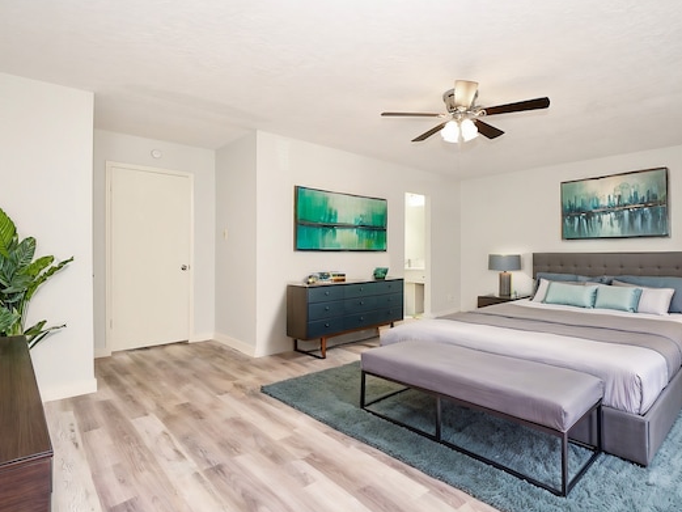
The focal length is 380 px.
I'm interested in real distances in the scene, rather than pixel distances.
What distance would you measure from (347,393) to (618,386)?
1887 millimetres

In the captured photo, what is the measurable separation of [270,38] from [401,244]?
3.86 m

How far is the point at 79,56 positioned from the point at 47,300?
184 centimetres

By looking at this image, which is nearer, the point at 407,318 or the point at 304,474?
the point at 304,474

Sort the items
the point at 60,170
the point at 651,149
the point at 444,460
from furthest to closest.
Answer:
the point at 651,149
the point at 60,170
the point at 444,460

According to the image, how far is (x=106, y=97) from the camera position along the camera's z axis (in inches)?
131

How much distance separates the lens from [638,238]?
186 inches

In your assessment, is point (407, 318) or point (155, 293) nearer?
point (155, 293)

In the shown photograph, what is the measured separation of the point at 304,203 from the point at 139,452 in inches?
118

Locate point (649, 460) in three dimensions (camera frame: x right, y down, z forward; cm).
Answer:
(168, 111, 203)

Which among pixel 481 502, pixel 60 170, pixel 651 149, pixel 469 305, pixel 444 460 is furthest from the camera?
pixel 469 305

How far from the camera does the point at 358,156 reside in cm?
518

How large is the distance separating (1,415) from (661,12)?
335cm

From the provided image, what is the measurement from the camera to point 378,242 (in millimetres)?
5433

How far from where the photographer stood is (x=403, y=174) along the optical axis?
5807mm

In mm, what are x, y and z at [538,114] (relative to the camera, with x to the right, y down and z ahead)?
(1870, -1334, 3519)

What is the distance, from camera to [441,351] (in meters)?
2.68

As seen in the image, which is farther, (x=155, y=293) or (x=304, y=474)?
(x=155, y=293)

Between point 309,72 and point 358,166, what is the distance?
96.8 inches

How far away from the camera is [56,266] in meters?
3.03

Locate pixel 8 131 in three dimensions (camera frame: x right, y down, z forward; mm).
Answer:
(-2466, -927, 2940)

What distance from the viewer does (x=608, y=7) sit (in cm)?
195

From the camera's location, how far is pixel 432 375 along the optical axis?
234 centimetres
